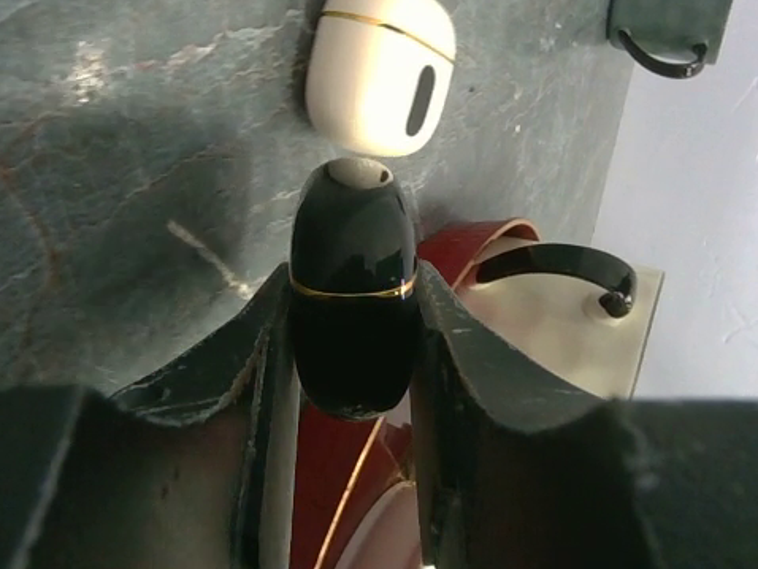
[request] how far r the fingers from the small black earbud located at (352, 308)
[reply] ~38 mm.
